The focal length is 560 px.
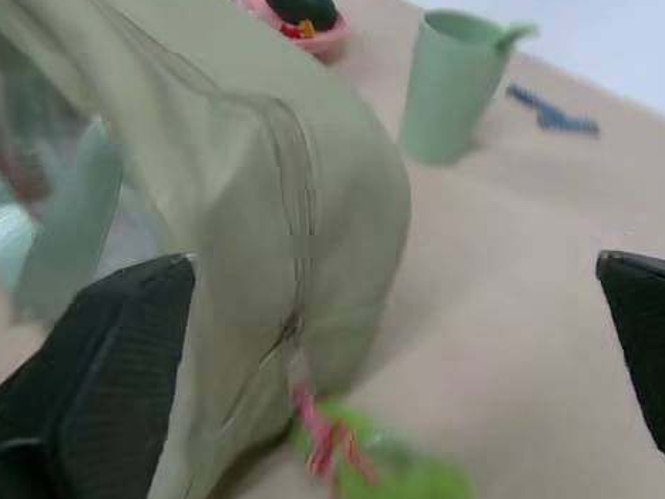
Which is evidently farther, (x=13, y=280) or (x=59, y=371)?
(x=13, y=280)

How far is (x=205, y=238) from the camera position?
0.510 feet

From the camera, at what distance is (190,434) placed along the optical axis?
0.592ft

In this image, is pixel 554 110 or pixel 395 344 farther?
pixel 554 110

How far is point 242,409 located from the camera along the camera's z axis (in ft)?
0.67

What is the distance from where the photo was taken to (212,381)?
0.18 m

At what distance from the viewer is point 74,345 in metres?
0.07

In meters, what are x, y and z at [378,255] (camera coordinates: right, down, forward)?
(0.019, 0.002, 0.232)

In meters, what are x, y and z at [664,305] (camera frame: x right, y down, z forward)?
(0.048, 0.008, 0.081)

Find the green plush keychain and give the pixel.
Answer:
[395,486]

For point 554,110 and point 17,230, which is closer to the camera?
point 17,230

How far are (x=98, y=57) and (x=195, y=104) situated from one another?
0.098 feet

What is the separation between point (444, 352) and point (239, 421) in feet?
0.45

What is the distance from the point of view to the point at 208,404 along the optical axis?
0.18 meters

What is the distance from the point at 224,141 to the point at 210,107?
0.57 inches

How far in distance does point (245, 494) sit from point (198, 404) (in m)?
0.08

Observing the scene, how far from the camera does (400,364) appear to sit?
29.3cm

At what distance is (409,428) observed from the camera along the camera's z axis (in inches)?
10.34
